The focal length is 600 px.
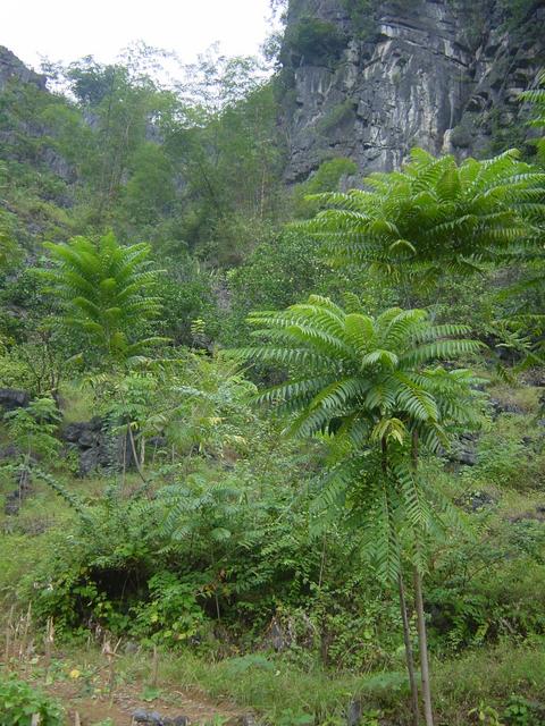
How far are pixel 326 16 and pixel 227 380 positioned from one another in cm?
3419

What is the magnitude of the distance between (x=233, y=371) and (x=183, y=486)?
5737 millimetres

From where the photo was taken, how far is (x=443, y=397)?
14.2ft

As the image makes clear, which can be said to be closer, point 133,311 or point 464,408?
point 464,408

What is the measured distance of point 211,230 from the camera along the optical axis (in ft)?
88.5

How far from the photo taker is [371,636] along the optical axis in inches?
240

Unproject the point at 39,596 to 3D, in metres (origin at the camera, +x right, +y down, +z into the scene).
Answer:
(-2.74, 2.74, 7.04)

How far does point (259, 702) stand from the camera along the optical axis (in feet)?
16.0

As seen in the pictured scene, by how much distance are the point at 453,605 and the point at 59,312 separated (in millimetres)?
12412

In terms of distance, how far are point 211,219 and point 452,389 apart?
24549 mm

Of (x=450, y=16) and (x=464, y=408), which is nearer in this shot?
(x=464, y=408)

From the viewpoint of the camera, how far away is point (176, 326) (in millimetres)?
17750

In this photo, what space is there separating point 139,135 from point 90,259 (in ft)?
85.1

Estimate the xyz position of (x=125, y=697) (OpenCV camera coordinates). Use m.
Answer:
(-1.17, 2.67, 4.79)

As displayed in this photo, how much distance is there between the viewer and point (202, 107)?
102 feet

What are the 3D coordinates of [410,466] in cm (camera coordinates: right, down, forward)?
(96, 73, 418)

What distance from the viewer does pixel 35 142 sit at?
33875mm

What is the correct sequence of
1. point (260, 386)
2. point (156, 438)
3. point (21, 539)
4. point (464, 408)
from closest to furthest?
point (464, 408) → point (21, 539) → point (156, 438) → point (260, 386)

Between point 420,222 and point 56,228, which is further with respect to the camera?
point 56,228

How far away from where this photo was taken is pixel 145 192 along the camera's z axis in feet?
95.6

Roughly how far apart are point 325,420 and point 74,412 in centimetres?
1246

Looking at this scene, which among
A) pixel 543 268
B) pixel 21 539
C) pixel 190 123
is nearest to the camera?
pixel 543 268

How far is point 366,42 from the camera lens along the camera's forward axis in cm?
3244
